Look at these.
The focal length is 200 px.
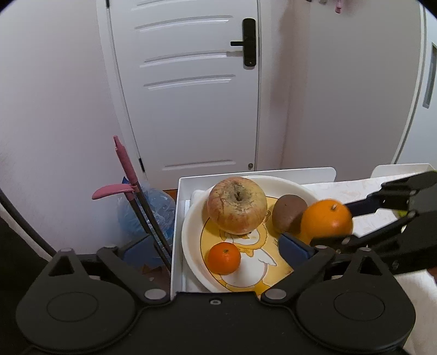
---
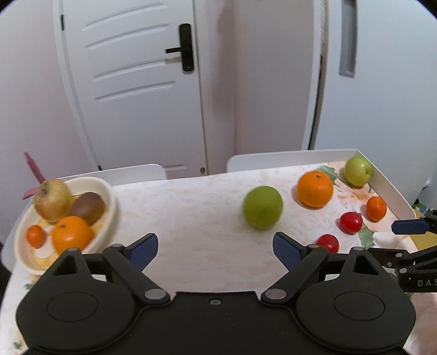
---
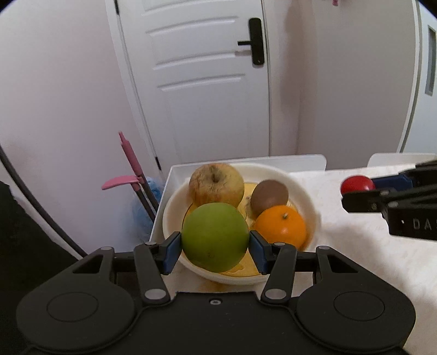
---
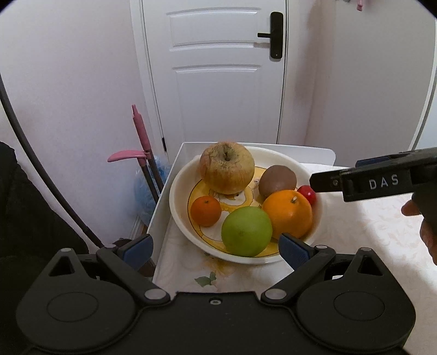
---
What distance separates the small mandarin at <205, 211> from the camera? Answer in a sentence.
Its depth is about 231 millimeters.
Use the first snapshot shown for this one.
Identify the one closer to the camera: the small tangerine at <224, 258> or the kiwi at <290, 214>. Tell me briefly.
the small tangerine
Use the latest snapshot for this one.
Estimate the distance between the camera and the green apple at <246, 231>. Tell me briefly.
Roughly 188 millimeters.
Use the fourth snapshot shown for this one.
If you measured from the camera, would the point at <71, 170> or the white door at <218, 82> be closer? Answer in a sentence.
The point at <71, 170> is the nearer one.
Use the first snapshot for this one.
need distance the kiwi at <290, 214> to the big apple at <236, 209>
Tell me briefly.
About 72 millimeters.
